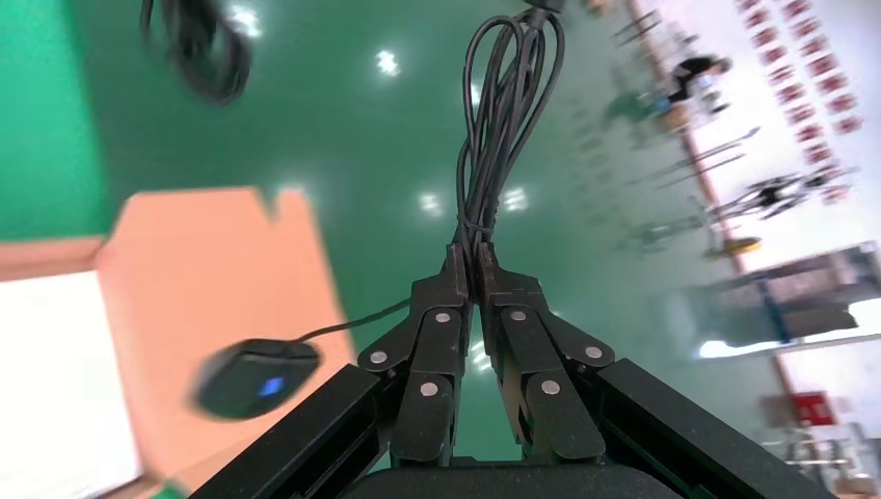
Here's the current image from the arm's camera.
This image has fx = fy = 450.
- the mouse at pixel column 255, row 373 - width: 110mm
